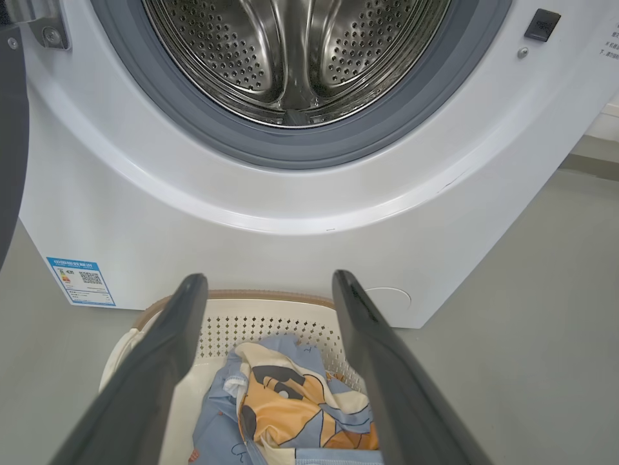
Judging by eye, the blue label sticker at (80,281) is 411 mm from the camera.
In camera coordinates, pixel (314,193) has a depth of 364 mm.
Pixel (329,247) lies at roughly 404 mm from the camera.
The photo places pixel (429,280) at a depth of 471 mm.
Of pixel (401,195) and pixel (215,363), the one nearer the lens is pixel (401,195).
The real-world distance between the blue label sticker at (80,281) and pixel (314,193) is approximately 345 mm.
